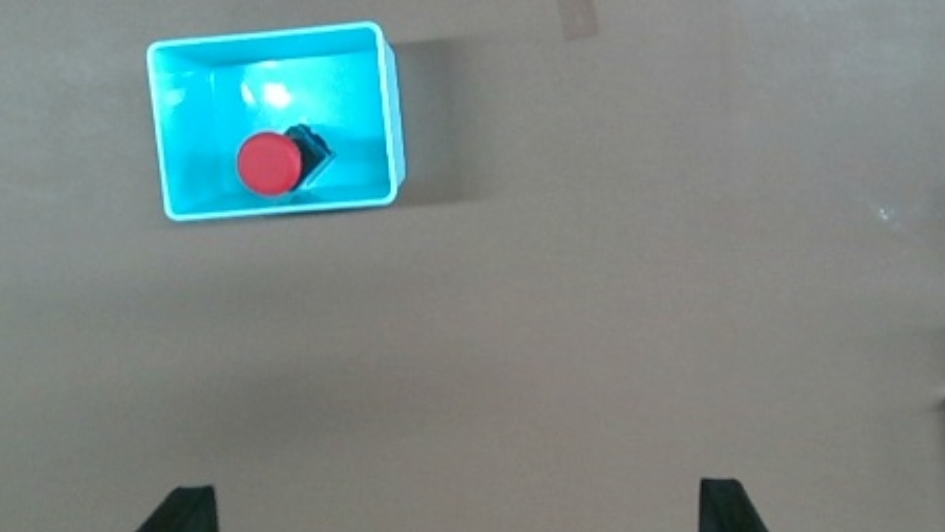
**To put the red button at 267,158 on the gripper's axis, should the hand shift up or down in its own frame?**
up

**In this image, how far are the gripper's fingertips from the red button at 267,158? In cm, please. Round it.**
36

